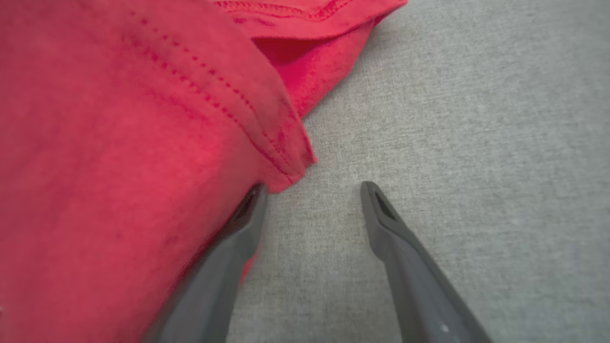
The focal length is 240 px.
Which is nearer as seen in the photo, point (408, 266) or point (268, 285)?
point (408, 266)

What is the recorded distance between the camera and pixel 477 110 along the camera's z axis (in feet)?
0.350

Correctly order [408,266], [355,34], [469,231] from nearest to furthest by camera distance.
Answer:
[408,266], [469,231], [355,34]

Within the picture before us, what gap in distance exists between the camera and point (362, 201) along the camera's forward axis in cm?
9.9

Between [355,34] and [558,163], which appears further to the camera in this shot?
[355,34]

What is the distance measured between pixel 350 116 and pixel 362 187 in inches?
1.61

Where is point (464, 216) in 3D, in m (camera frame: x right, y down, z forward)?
(0.062, 0.018, 0.091)

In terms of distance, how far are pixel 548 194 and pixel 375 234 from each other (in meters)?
0.069

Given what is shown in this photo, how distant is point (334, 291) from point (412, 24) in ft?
0.508

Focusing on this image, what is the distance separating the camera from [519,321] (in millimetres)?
74

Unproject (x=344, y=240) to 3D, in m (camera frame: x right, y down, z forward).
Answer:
(0.016, 0.029, 0.098)

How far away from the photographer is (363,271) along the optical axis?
91 millimetres

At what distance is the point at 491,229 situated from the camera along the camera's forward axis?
0.087 m

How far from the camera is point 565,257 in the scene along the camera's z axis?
78 millimetres

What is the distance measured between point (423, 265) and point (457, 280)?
3.0cm

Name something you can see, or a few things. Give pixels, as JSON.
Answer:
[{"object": "red hem", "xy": [272, 141]}]

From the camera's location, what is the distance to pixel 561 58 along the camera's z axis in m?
0.108

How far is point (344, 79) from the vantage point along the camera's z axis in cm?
13.4
